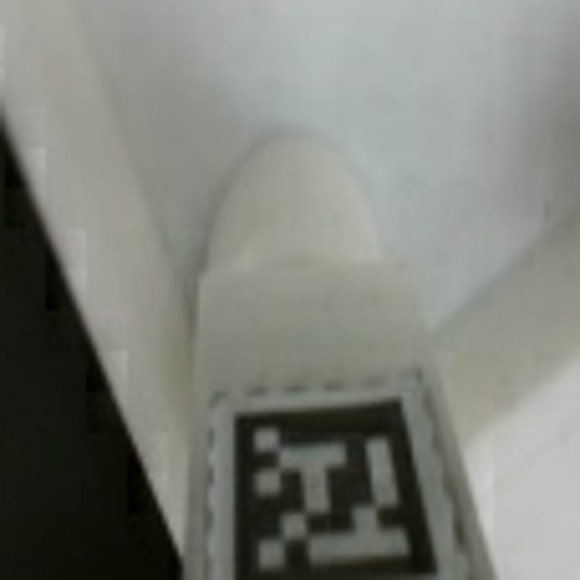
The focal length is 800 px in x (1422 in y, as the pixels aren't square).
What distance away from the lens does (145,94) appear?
5.58 inches

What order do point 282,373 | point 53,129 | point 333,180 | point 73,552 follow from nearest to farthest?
point 282,373
point 53,129
point 333,180
point 73,552

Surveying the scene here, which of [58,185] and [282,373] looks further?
[58,185]

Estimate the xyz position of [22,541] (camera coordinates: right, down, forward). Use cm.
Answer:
(-5.4, 2.9, 16.3)

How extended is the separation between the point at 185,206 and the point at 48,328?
0.031 m

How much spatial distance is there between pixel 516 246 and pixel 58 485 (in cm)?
9.3

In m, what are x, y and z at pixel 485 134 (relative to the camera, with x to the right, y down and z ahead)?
(0.036, -0.016, 0.146)

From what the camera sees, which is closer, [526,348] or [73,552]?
[526,348]

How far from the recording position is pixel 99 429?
0.159 metres

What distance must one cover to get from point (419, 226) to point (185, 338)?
0.045 metres

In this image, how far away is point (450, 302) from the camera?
0.502 ft

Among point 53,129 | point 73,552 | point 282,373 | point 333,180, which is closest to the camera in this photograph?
point 282,373

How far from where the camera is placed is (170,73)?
14.1 cm

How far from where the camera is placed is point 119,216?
13.2 cm

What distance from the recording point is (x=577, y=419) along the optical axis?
131mm

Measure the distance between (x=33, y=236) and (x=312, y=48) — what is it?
0.055 metres

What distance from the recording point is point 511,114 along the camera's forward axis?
145 millimetres

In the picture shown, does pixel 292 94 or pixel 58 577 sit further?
pixel 58 577

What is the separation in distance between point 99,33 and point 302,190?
3.9 cm

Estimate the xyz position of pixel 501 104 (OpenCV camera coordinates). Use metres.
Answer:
(0.038, -0.019, 0.145)

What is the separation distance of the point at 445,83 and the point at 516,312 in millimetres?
26

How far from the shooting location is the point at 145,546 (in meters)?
0.165

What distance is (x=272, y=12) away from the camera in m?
0.140
